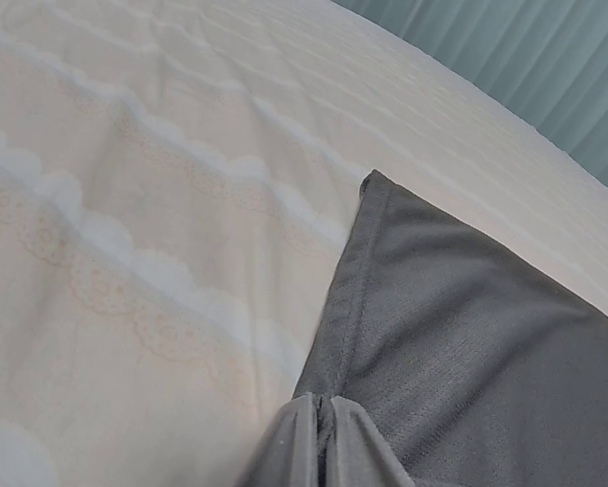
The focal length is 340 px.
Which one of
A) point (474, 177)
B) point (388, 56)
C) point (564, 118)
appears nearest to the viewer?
point (474, 177)

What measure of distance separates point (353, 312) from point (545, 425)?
121 millimetres

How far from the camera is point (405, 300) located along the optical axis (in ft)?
0.501

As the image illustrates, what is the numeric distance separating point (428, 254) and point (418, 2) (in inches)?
57.73

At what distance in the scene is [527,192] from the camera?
399 millimetres

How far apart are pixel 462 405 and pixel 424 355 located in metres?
0.027

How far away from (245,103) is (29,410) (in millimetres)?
218

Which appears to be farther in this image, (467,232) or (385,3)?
(385,3)

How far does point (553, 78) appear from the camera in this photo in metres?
1.125

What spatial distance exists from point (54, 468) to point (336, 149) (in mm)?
235

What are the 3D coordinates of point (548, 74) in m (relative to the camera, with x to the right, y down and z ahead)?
(1.022, -0.707, 1.126)

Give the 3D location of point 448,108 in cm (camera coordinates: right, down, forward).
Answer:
(24.2, -22.7, 52.0)

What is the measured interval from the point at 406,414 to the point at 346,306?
1.93 inches

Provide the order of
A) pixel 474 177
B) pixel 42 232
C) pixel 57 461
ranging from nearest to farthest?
pixel 57 461 < pixel 42 232 < pixel 474 177

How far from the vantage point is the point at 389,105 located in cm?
37.7

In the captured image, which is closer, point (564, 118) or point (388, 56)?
point (388, 56)

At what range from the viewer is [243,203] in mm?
165

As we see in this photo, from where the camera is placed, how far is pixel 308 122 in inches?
10.06

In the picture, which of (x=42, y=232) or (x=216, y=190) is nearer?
(x=42, y=232)

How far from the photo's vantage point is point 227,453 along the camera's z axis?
92 millimetres

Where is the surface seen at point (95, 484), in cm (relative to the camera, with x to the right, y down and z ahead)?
(-5.6, 6.5, 7.2)

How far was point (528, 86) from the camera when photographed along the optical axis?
1188 millimetres

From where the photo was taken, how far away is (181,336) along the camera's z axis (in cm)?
11.1
